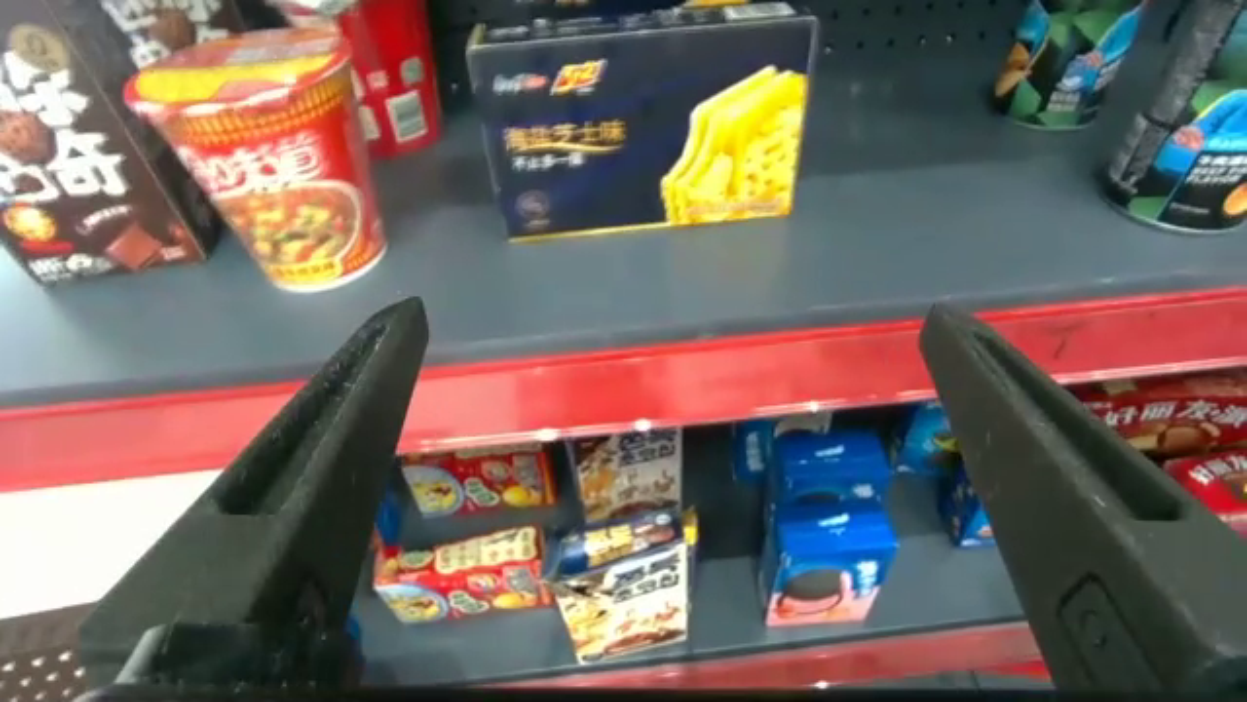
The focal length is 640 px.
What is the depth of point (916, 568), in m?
0.624
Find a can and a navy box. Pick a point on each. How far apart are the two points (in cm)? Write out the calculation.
Can: at (244, 98), depth: about 25.5 cm
Navy box: at (643, 106), depth: about 30.1 cm
Difference in the image plane: about 16.4 cm
Depth difference = 30.1 - 25.5 = 4.6 cm
Total distance = sqrt(difference in the image plane^2 + depth difference^2) = sqrt(16.4^2 + 4.6^2) = 17.0 cm
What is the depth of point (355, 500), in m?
0.095
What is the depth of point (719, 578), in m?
0.626
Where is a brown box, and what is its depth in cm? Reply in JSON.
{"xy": [106, 211], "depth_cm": 32.6}
